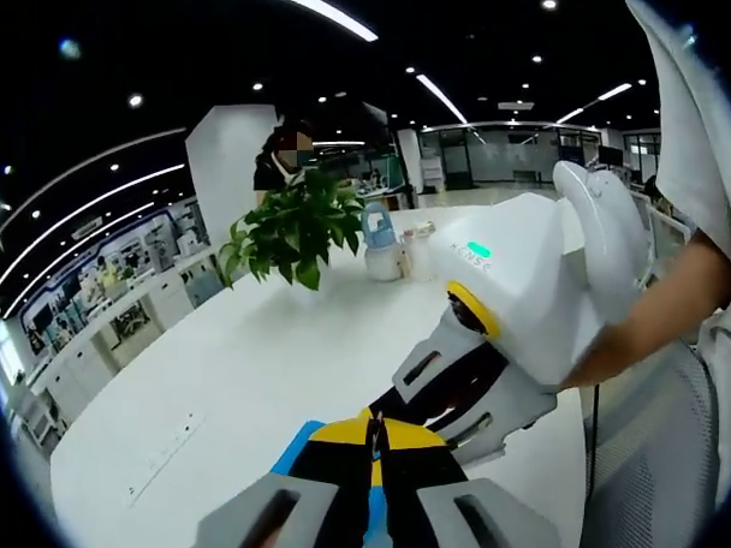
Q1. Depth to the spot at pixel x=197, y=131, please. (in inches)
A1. About 93.2 in.

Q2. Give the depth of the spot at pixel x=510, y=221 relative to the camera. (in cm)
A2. About 7.6 cm.

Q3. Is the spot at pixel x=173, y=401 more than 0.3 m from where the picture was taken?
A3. Yes.

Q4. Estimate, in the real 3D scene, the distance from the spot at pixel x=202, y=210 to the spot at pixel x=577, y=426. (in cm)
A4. About 380.8 cm.

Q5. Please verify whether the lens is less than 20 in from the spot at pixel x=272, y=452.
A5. Yes.

